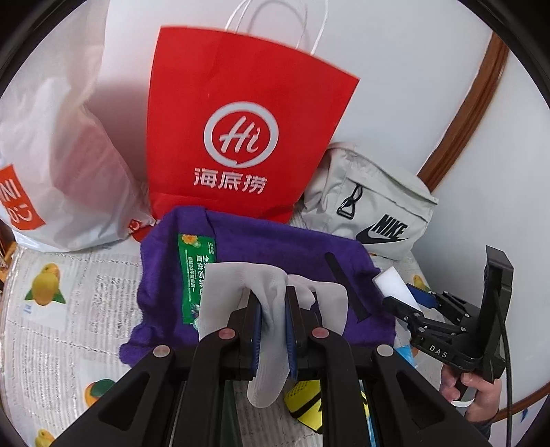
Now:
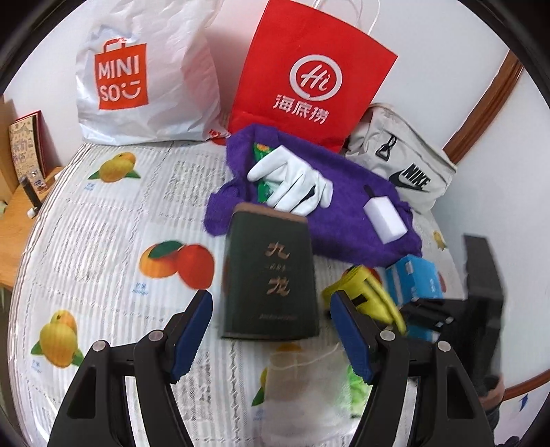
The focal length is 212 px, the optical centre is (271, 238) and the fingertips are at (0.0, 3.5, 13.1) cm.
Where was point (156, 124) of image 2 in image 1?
[63, 239]
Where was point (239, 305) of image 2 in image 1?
out of view
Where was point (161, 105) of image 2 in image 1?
[58, 222]
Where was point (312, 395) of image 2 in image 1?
out of view
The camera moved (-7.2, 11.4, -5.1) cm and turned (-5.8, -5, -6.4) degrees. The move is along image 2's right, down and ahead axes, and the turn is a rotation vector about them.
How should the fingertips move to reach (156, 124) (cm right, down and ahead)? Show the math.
Same point in image 1: (63, 239)
Lens distortion: too large to triangulate
Estimated depth ≈ 22.9 cm
Right of the camera ≈ -15.9 cm
Down from the camera ≈ -15.9 cm
From the fingertips = (right, down, depth) - fingertips = (-15.9, -15.9, 22.9) - (0.0, 3.5, 13.1) = (-15.9, -19.4, 9.8) cm
Between the fingers? no
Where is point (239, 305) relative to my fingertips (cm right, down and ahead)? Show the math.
Same point in image 1: out of view, so can't triangulate
Estimated depth ≈ 14.7 cm
Right of the camera ≈ -2.3 cm
Down from the camera ≈ 4.9 cm
From the fingertips = (right, down, depth) - fingertips = (-2.3, 4.9, 14.7) - (0.0, 3.5, 13.1) = (-2.3, 1.4, 1.6) cm
Between the fingers? maybe
